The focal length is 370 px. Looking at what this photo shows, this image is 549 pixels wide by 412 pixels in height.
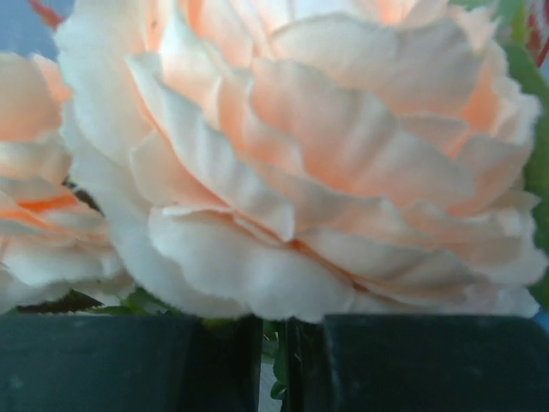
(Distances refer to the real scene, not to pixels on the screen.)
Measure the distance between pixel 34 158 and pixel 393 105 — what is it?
7.0cm

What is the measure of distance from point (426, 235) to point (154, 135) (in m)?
0.055

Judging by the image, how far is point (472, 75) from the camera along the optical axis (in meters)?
0.071

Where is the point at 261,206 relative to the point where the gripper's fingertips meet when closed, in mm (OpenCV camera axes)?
(-1, -20, -80)

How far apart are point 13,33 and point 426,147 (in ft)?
1.991

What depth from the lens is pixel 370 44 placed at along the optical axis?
0.067 meters

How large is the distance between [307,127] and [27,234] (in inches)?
2.34

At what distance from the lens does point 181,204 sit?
0.226ft

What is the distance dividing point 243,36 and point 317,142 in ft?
0.079

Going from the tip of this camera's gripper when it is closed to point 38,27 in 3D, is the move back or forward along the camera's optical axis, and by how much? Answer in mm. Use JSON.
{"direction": "forward", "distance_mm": 359}

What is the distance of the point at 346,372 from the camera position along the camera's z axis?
31mm

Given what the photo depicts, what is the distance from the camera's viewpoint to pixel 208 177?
0.226 feet

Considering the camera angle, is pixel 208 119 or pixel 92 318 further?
pixel 208 119

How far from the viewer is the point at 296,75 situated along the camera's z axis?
0.219ft

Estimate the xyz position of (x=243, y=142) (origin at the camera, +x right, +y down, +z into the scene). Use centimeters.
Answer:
(-0.6, -1.2, 6.9)

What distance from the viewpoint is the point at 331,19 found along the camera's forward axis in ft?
0.221

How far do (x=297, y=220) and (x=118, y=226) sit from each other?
0.032 m

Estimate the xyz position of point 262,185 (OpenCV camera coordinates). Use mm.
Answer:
(-2, -4, 69)

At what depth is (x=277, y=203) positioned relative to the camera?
69 millimetres

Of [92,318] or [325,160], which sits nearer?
[92,318]

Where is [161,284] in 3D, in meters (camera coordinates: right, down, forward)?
(-0.019, 0.013, 0.063)

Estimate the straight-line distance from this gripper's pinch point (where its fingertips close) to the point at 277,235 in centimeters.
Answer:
8.2

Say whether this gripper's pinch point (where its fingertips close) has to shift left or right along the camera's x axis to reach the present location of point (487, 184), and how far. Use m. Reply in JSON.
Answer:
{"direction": "right", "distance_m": 0.043}

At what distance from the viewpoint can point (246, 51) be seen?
6.9 cm
